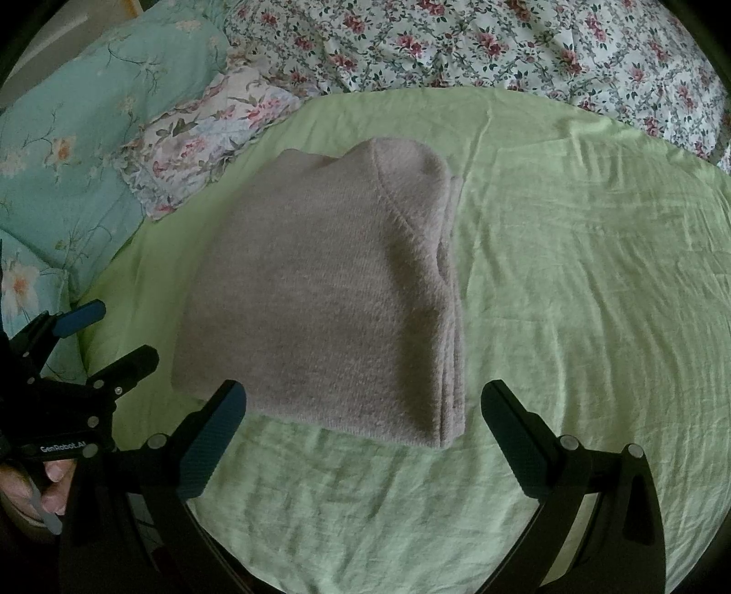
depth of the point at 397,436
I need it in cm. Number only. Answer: 14.1
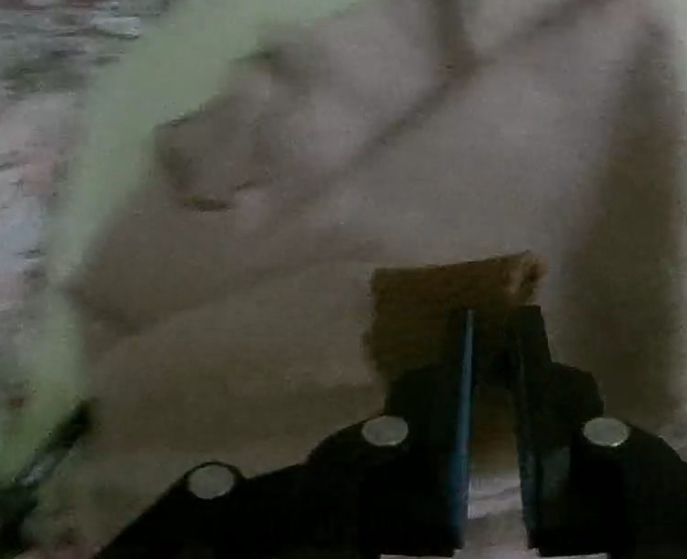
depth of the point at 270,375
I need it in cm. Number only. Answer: 24.5
